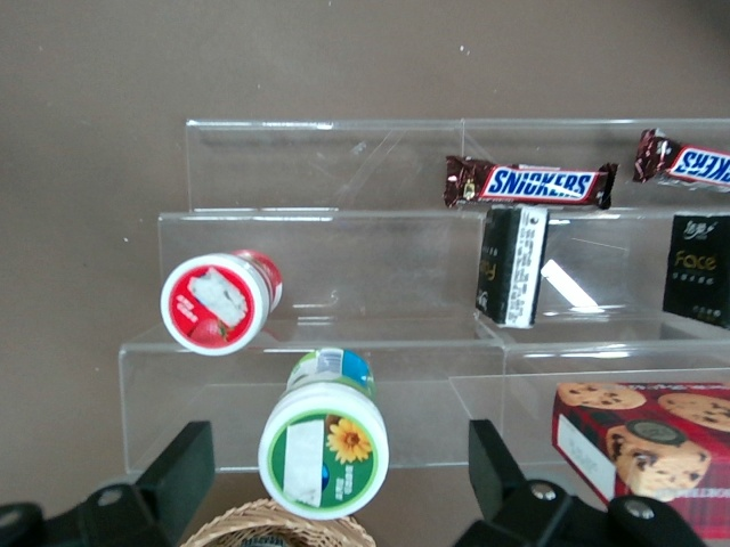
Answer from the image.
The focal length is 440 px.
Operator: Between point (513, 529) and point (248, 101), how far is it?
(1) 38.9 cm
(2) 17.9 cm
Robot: 1
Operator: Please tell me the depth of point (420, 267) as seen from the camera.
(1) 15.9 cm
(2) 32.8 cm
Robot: 2
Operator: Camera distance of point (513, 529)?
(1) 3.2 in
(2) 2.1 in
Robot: 1
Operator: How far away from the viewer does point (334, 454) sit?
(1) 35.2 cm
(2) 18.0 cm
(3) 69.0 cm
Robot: 2
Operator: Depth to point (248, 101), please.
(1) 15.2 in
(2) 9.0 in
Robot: 1
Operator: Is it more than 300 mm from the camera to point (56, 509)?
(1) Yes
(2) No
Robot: 1
